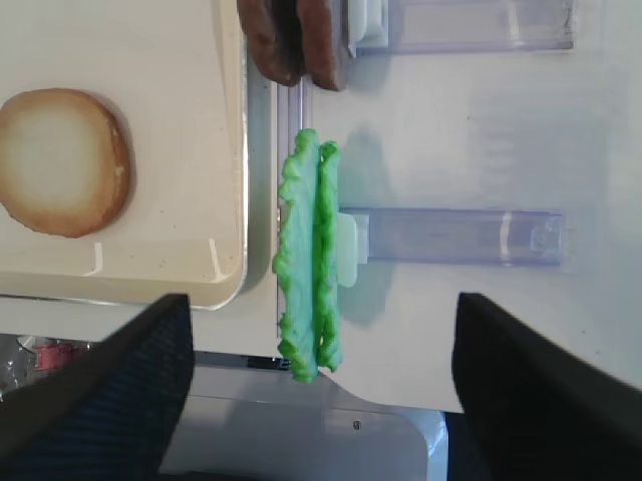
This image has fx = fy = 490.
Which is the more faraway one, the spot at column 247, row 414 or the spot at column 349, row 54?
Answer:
Looking at the spot at column 247, row 414 and the spot at column 349, row 54, the one further back is the spot at column 247, row 414.
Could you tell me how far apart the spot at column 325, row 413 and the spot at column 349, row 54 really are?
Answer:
Going straight from the spot at column 325, row 413 to the spot at column 349, row 54 covers 0.43 m.
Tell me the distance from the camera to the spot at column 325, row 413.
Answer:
The spot at column 325, row 413 lies at roughly 0.57 m from the camera.
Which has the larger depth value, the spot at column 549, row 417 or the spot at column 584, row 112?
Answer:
Of the two, the spot at column 549, row 417 and the spot at column 584, row 112, the farther is the spot at column 584, row 112.
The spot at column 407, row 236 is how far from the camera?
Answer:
From where the picture was taken, the spot at column 407, row 236 is about 0.30 m away.
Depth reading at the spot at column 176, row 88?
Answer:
The distance between the lens and the spot at column 176, row 88 is 0.31 m.
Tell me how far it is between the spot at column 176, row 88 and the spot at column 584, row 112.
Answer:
Going straight from the spot at column 176, row 88 to the spot at column 584, row 112 covers 0.25 m.
